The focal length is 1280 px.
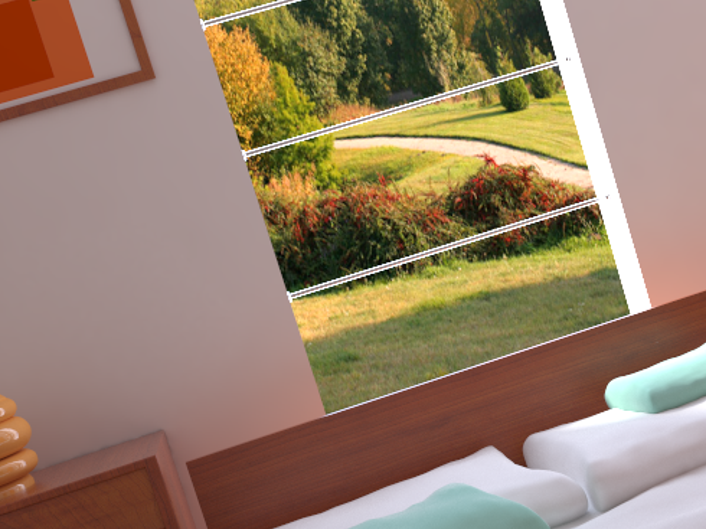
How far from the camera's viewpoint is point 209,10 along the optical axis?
5.22m

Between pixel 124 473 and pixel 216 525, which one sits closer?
pixel 124 473

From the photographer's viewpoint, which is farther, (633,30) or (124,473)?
(633,30)

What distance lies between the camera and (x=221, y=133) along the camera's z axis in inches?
125

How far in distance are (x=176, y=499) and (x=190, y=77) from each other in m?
1.02

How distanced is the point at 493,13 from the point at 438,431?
2787mm

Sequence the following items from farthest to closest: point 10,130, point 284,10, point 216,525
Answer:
point 284,10 > point 10,130 > point 216,525

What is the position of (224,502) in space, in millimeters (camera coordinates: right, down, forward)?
(-295, 545, 2929)

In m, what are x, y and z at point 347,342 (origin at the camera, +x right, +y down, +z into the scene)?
(-0.02, 0.32, 5.30)

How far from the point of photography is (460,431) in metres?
2.99

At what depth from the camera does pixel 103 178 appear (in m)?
3.15

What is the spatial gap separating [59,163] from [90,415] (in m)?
0.61

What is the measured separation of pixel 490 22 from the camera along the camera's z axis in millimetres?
5345

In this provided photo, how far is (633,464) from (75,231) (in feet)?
4.84

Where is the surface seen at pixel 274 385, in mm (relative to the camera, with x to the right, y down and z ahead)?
(-195, 302, 3193)

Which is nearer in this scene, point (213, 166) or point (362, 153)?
point (213, 166)

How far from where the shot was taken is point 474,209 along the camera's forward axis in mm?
5362

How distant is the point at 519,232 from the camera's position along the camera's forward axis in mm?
5375

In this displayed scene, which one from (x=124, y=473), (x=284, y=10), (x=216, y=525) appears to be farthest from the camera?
(x=284, y=10)

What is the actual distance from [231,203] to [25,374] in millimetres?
643

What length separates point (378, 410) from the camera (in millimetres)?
2966

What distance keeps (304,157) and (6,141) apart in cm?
225

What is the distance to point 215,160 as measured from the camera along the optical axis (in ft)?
10.4
